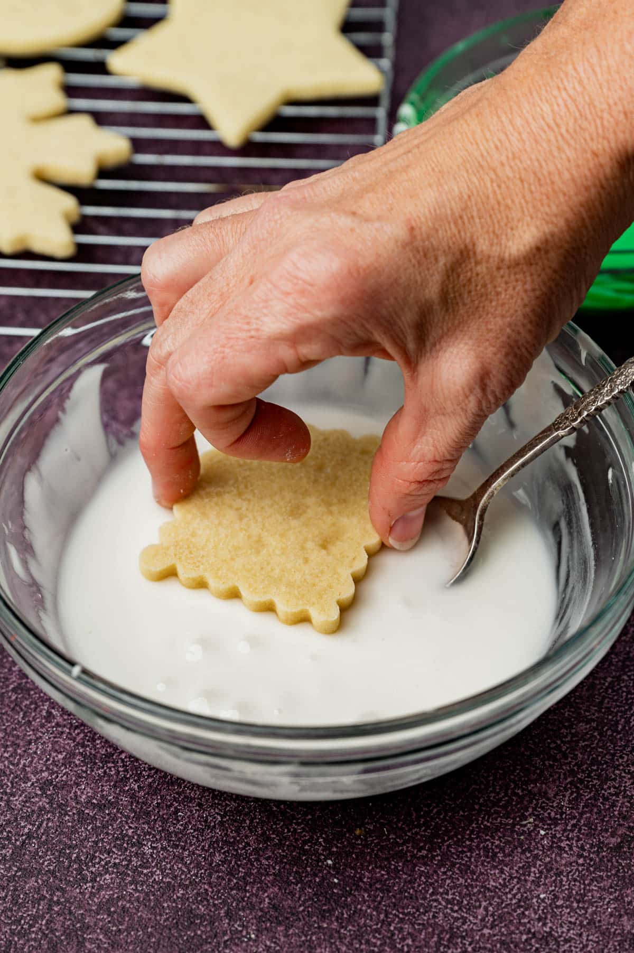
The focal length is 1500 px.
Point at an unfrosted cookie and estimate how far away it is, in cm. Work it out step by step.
Position in the image: (277, 530)
Edges: (141, 566), (366, 507)
Size in the image = √((366 - 141)² + (566 - 507)²) = 233 px
Real size ≈ 6.8 cm
Distance from the camera = focal length × real size / size in the image = 1500 × 6.8 / 233 = 43.8 cm
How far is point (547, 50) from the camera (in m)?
0.36
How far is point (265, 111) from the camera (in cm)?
58.7
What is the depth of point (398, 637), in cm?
42.1
